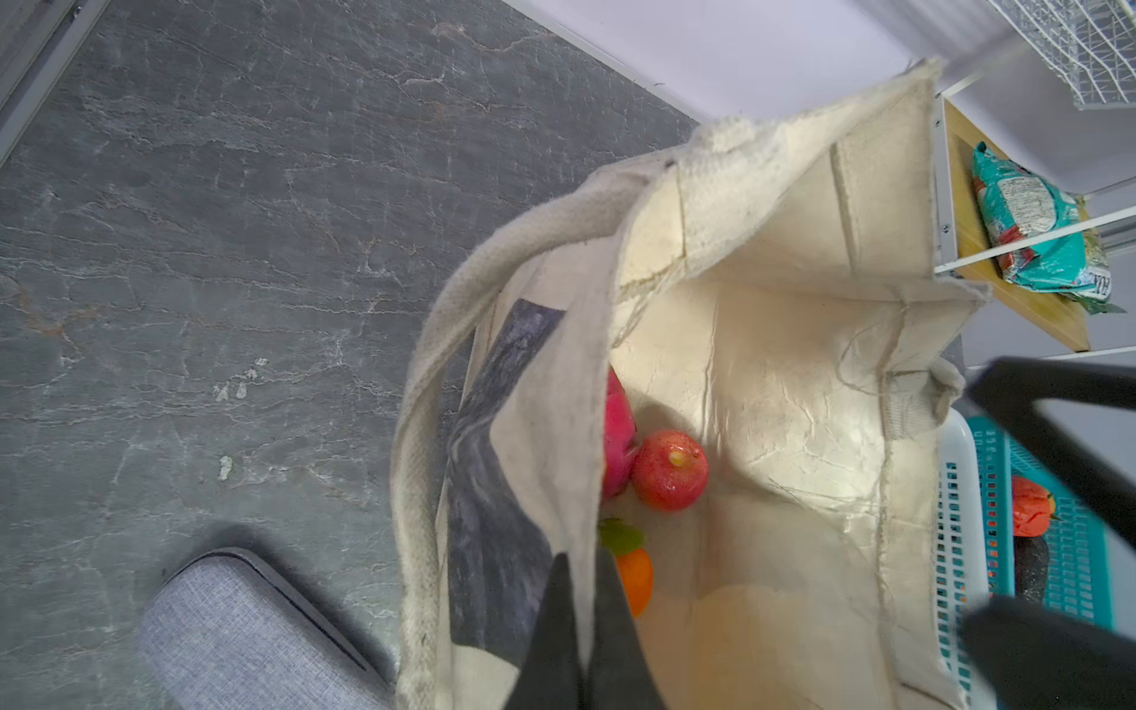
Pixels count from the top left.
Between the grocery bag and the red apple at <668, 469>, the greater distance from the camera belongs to the red apple.
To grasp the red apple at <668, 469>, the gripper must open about 2.3 inches.
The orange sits 11.4 inches from the camera.
